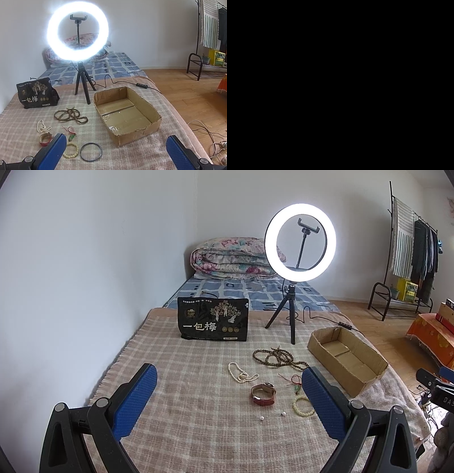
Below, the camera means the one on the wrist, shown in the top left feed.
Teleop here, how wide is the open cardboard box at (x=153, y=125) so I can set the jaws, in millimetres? Roughly 182 mm.
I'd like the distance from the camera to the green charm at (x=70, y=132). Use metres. 0.403 m from the camera.
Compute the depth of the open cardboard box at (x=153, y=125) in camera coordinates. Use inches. Maybe 13.7 in.
